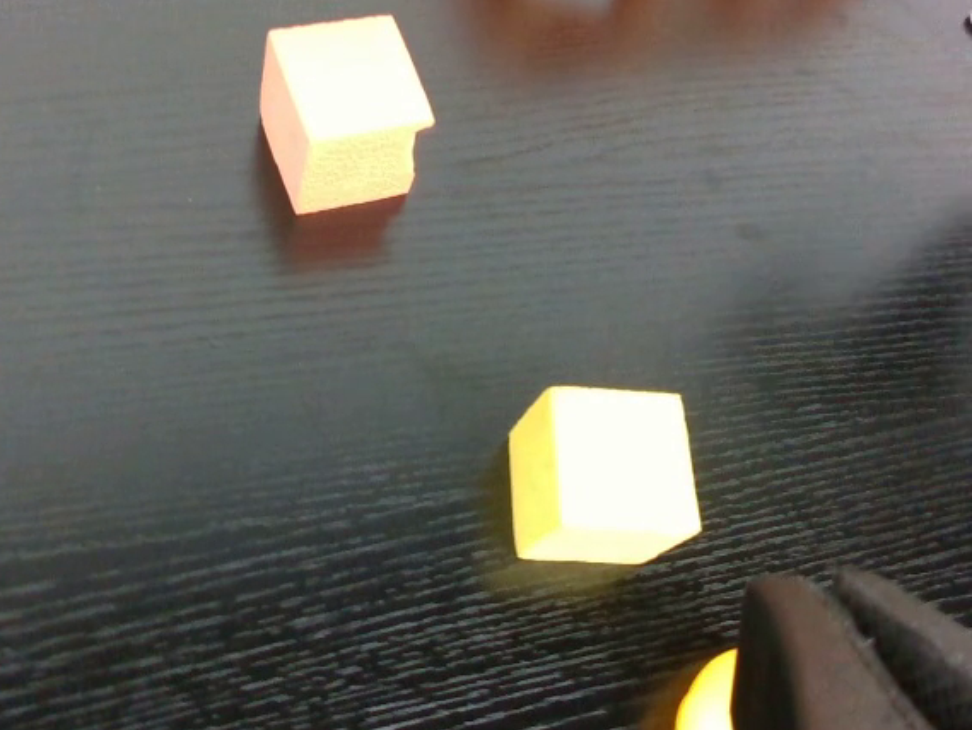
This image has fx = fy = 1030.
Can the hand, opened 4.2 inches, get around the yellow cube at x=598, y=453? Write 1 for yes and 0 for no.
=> 1
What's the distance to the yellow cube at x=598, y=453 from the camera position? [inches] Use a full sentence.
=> In this image, the depth of the yellow cube at x=598, y=453 is roughly 10.2 inches.
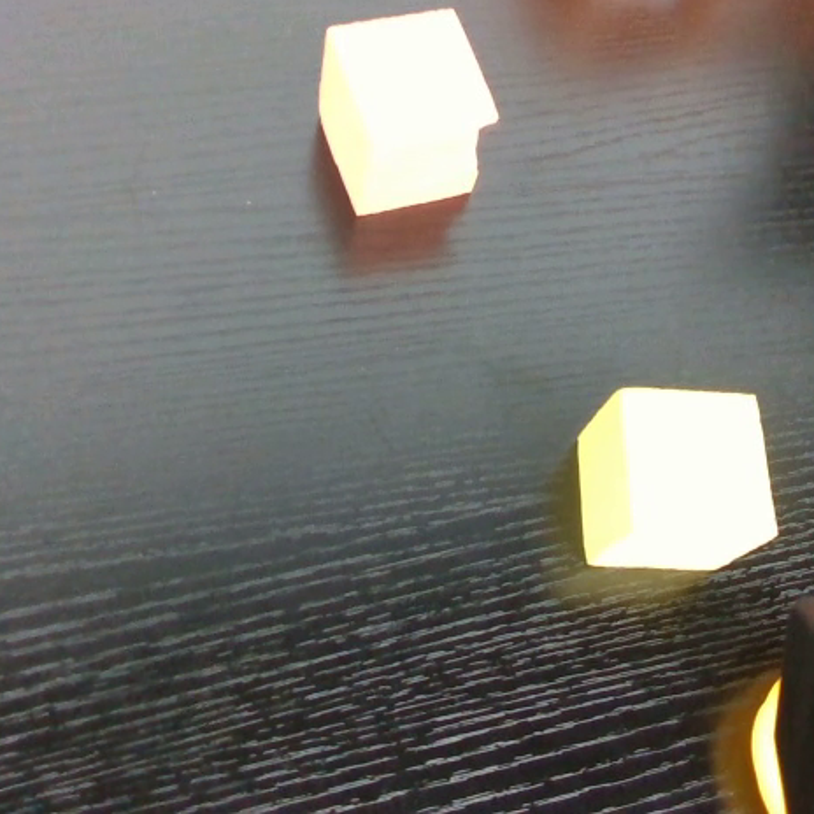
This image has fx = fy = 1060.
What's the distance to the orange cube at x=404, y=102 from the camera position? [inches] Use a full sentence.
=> In this image, the depth of the orange cube at x=404, y=102 is roughly 11.3 inches.
